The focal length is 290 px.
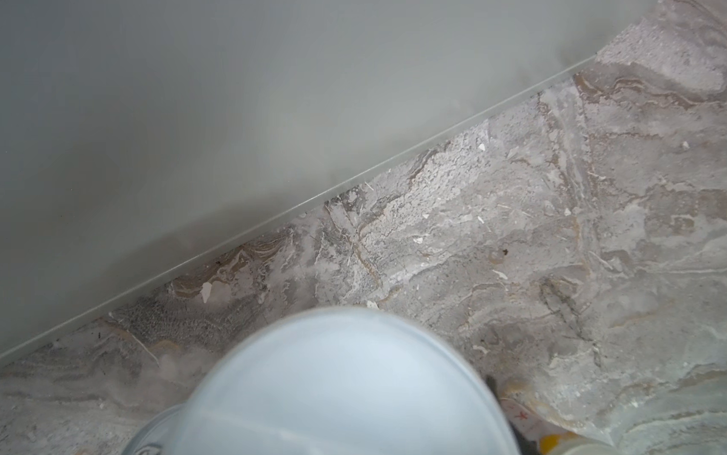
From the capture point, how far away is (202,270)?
0.193m

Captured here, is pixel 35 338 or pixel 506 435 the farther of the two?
pixel 35 338

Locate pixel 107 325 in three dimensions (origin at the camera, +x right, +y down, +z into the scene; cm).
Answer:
(-17.0, 6.0, 17.5)

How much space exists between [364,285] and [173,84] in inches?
6.56

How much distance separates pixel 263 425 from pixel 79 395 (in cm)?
19.2

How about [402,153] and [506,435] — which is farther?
[402,153]

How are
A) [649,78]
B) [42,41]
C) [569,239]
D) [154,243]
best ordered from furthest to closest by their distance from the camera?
[649,78] → [569,239] → [154,243] → [42,41]

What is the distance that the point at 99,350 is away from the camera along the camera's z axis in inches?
6.75

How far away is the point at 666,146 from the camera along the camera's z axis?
11.20 inches

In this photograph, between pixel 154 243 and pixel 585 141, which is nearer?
pixel 154 243

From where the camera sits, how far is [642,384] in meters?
0.232

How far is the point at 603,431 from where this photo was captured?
8.61 inches

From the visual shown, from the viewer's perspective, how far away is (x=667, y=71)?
0.995ft

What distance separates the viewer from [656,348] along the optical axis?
24.1 cm

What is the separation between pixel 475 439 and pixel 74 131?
4.58 inches

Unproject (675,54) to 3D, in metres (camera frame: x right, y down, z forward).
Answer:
(0.300, -0.155, 0.309)

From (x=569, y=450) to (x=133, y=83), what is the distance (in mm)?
212

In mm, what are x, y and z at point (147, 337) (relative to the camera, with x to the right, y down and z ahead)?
(-144, 68, 178)

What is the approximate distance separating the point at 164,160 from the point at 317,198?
11.7 cm

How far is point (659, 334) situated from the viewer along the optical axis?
24.4cm

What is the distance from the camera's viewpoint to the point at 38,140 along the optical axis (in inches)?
2.31

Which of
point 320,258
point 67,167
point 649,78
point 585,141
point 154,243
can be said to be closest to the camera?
point 67,167

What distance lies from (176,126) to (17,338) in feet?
0.570
